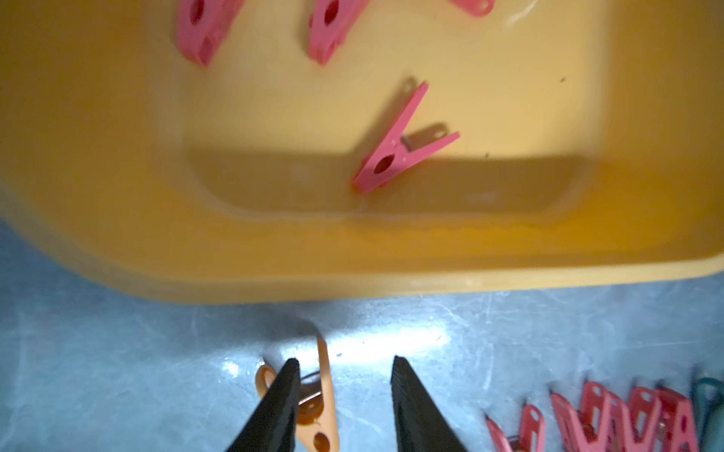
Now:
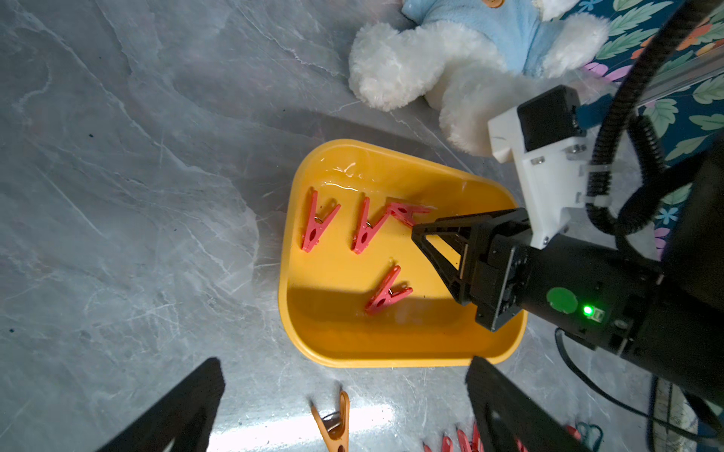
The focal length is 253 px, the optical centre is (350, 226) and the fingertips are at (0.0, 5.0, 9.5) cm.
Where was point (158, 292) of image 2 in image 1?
out of view
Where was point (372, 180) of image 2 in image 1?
out of view
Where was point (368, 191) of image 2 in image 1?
out of view
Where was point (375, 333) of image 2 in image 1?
[378, 229]
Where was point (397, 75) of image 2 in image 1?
out of view
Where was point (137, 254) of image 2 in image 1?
out of view
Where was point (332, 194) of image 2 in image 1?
out of view
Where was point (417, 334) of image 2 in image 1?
[472, 229]
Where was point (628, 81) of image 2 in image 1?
out of view
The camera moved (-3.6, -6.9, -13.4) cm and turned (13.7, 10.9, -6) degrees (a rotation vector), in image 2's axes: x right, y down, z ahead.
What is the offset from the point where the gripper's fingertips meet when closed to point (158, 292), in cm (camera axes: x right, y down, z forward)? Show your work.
Same point in image 1: out of view, so can't triangulate
Estimated depth ~ 20.3 cm
Right of the camera ~ -15.4 cm
Down from the camera ~ 5.0 cm
Offset = (right, down, depth) - fingertips = (-15.4, 5.0, 20.3) - (0.0, 5.0, 9.5) = (-15.4, 0.0, 10.8) cm
Would closing now pinch that exact spot? no
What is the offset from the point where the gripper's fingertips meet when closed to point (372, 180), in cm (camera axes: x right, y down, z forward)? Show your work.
Same point in image 1: out of view, so can't triangulate
Estimated depth ~ 25.9 cm
Right of the camera ~ 2.2 cm
Down from the camera ~ -4.4 cm
Offset = (right, down, depth) - fingertips = (2.2, -4.4, 25.9) - (0.0, 5.0, 9.5) = (2.2, -9.4, 16.4) cm
Would closing now pinch that exact spot? no
